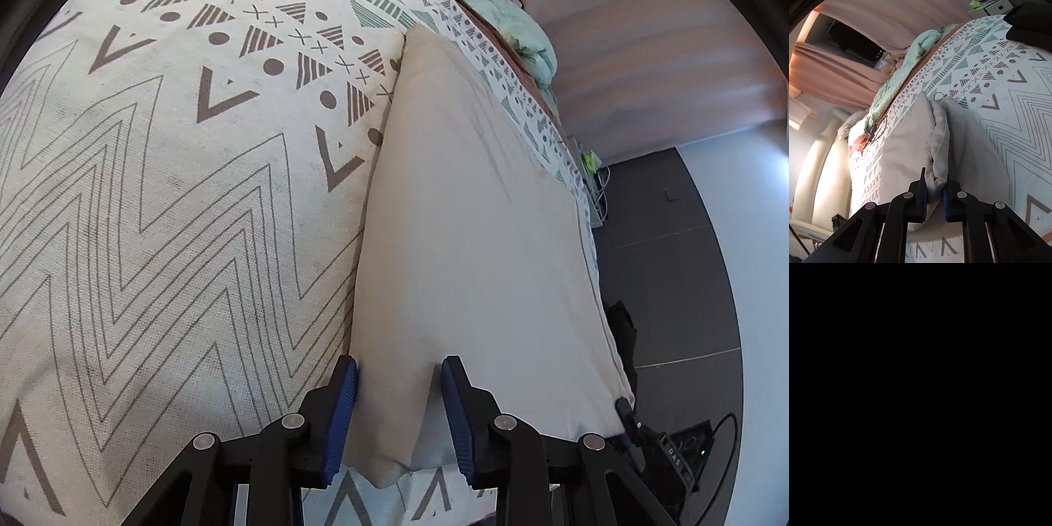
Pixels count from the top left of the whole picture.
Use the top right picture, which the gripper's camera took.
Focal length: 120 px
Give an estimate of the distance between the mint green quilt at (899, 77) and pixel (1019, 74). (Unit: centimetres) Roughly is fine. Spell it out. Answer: One hundred seven centimetres.
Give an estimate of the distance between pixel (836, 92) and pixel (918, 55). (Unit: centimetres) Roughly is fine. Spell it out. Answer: One hundred thirty-five centimetres.
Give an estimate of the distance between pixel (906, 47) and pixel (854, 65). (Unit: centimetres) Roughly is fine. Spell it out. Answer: Sixty-five centimetres.
